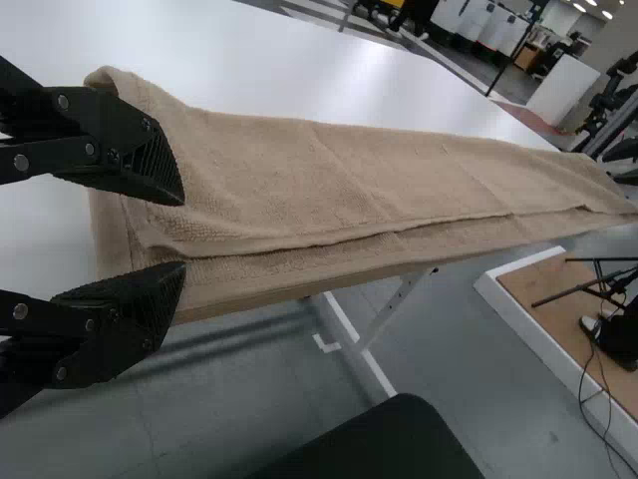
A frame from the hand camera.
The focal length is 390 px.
### Which is nearer to us in this shot, point [239, 293] or point [320, 310]? Answer in JSON.
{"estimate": "point [239, 293]"}

### Work out how far point [320, 310] is from point [550, 297]. (in m) Answer in JSON.
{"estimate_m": 1.07}

### Tell me which of point [567, 454] and point [550, 297] sits nearer to the lens. Answer in JSON.
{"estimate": "point [567, 454]"}

